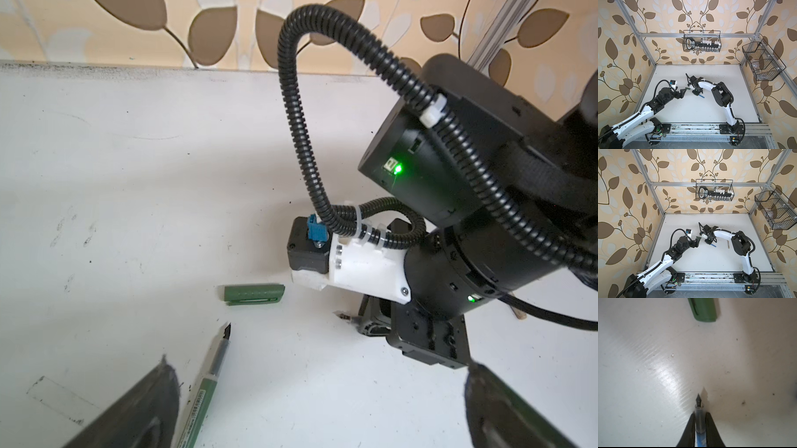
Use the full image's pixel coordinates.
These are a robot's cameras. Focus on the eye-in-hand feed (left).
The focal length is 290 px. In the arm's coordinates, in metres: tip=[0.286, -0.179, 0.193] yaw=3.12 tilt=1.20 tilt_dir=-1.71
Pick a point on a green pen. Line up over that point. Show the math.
Green pen: at (203, 388)
Going straight down, the gripper lands at: (252, 445)
Offset right in the picture ≈ -0.044 m
Offset up in the picture ≈ 0.032 m
Picture right, in the arm's axes = (cos(yaw), sin(yaw)) = (cos(3.12), sin(3.12)) = (-1.000, 0.022)
Picture up, in the arm's axes = (-sin(yaw), cos(yaw)) = (-0.022, -1.000)
Move = offset right × picture right + offset up × picture up = -0.044 × (-1.000, 0.022) + 0.032 × (-0.022, -1.000) = (0.043, -0.033) m
Goal = tip + move = (0.286, -0.179) + (0.043, -0.033) = (0.329, -0.212) m
Distance to move = √(0.043² + (-0.033)²) = 0.054 m
Lined up before moving (within 0.02 m)? 0.054 ≥ 0.02, so no
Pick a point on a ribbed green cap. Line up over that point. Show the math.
Ribbed green cap: at (252, 293)
Going straight down, the gripper lands at: (252, 445)
Offset right in the picture ≈ -0.017 m
Offset up in the picture ≈ 0.109 m
Picture right, in the arm's axes = (cos(yaw), sin(yaw)) = (cos(3.12), sin(3.12)) = (-1.000, 0.022)
Picture up, in the arm's axes = (-sin(yaw), cos(yaw)) = (-0.022, -1.000)
Move = offset right × picture right + offset up × picture up = -0.017 × (-1.000, 0.022) + 0.109 × (-0.022, -1.000) = (0.015, -0.109) m
Goal = tip + move = (0.286, -0.179) + (0.015, -0.109) = (0.301, -0.288) m
Distance to move = √(0.015² + (-0.109)²) = 0.110 m
Lined up before moving (within 0.02 m)? 0.110 ≥ 0.02, so no
